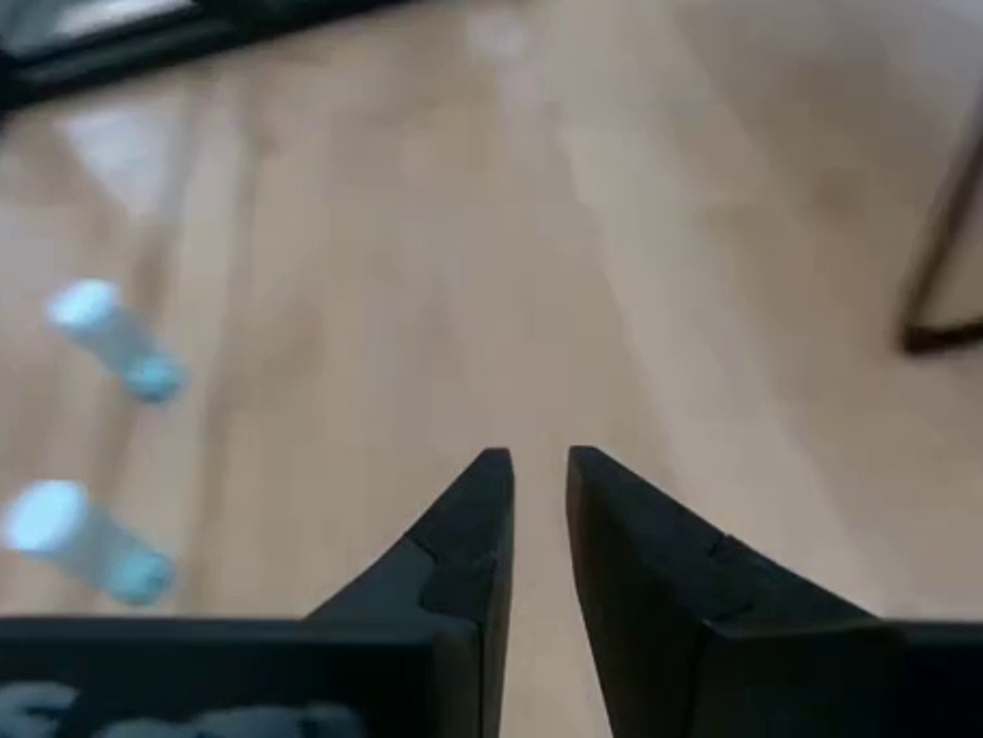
How wide is the white cap seen at (44,521) where the fingers would close on it? Give it in centimeters. Leave out the unit.
3.0

How far is the white cap seen at (44,521) from me, looking through this camera? Give it in centimeters. Leave out the unit.
23.1

